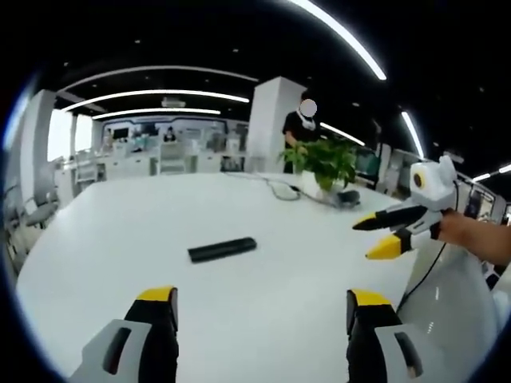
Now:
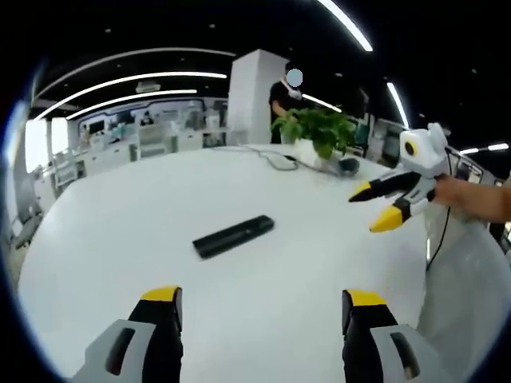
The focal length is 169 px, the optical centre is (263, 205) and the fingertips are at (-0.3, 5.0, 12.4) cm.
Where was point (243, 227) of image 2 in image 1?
[233, 244]
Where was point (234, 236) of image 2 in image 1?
[224, 249]
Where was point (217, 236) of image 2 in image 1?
[210, 247]
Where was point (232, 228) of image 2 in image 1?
[224, 243]
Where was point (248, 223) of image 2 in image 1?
[237, 241]
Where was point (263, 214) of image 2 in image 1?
[250, 236]
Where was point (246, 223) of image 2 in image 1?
[235, 241]
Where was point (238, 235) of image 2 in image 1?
[227, 249]
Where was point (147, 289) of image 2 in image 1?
[143, 289]
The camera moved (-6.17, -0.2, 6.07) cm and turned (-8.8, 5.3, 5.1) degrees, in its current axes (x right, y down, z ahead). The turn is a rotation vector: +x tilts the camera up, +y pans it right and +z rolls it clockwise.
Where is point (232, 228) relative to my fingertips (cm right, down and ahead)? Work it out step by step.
In image 1: (224, 243)
Lens distortion: too large to triangulate
Estimated depth ≈ 28.7 cm
Right of the camera ≈ -5.4 cm
Down from the camera ≈ 4.1 cm
Offset = (right, down, depth) - fingertips = (-5.4, 4.1, 28.7) - (-0.3, 5.0, 12.4) = (-5.1, -0.9, 16.3) cm
Between the fingers? no
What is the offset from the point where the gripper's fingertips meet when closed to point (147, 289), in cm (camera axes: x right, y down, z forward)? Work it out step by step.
In image 1: (143, 289)
Lens distortion: too large to triangulate
Estimated depth ≈ 16.3 cm
Right of the camera ≈ -15.4 cm
Down from the camera ≈ 11.1 cm
Offset = (right, down, depth) - fingertips = (-15.4, 11.1, 16.3) - (-0.3, 5.0, 12.4) = (-15.1, 6.1, 3.9) cm
Between the fingers? no
